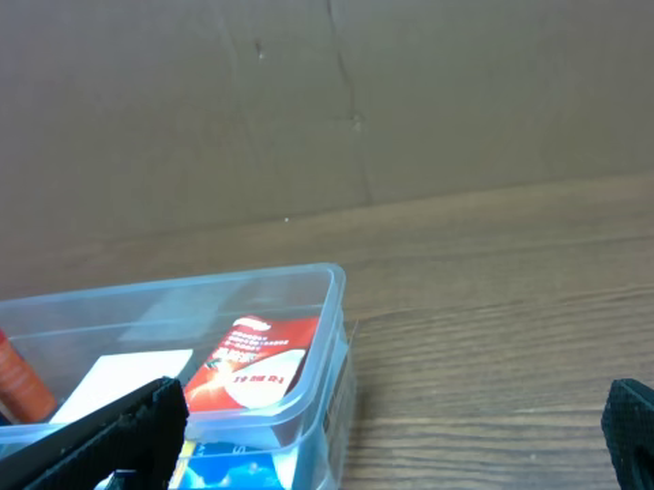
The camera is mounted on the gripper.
Prompt: What is the forward (approach-axis) distance from the jaw tips to the red packet?
Response: About 14.5 cm

Prompt: does the container at (164, 315) fall within 60 cm of gripper tips
Response: Yes

Prompt: How far is the red packet displaced sideways from the gripper fingers?
Response: Left: 8.9 cm

